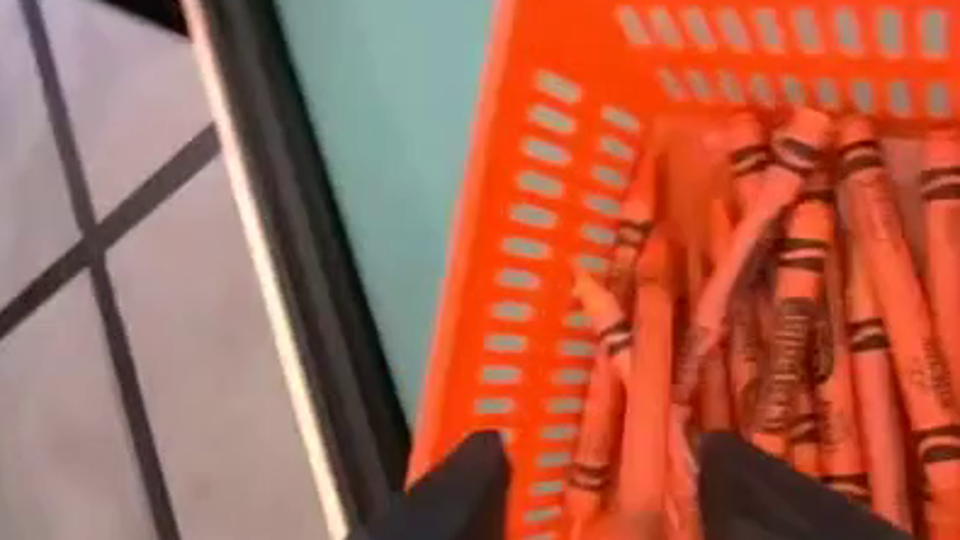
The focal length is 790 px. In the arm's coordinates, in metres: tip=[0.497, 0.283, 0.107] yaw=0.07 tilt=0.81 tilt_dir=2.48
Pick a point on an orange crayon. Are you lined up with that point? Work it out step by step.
Orange crayon: pixel (606, 315)
Going straight down, the gripper lands at: (837, 467)
Offset right in the picture ≈ -0.054 m
Offset up in the picture ≈ 0.041 m
Picture right, in the arm's axes = (cos(yaw), sin(yaw)) = (cos(0.07), sin(0.07)) = (0.998, 0.070)
Picture up, in the arm's axes = (-sin(yaw), cos(yaw)) = (-0.070, 0.998)
Move = offset right × picture right + offset up × picture up = -0.054 × (0.998, 0.070) + 0.041 × (-0.070, 0.998) = (-0.057, 0.037) m
Target = tip + move = (0.497, 0.283) + (-0.057, 0.037) = (0.440, 0.320) m
Length of the move = √((-0.057)² + 0.037²) = 0.068 m
Lined up (within 0.02 m)? 0.068 ≥ 0.02, so no
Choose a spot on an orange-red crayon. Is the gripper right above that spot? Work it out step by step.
Orange-red crayon: pixel (946, 458)
Going straight down, the gripper lands at: (837, 467)
Offset right in the picture ≈ 0.024 m
Offset up in the picture ≈ 0.001 m
Picture right, in the arm's axes = (cos(yaw), sin(yaw)) = (cos(0.07), sin(0.07)) = (0.998, 0.070)
Picture up, in the arm's axes = (-sin(yaw), cos(yaw)) = (-0.070, 0.998)
Move = offset right × picture right + offset up × picture up = 0.024 × (0.998, 0.070) + 0.001 × (-0.070, 0.998) = (0.024, 0.003) m
Target = tip + move = (0.497, 0.283) + (0.024, 0.003) = (0.521, 0.286) m
Length of the move = √(0.024² + 0.003²) = 0.024 m
Lined up (within 0.02 m)? 0.024 ≥ 0.02, so no
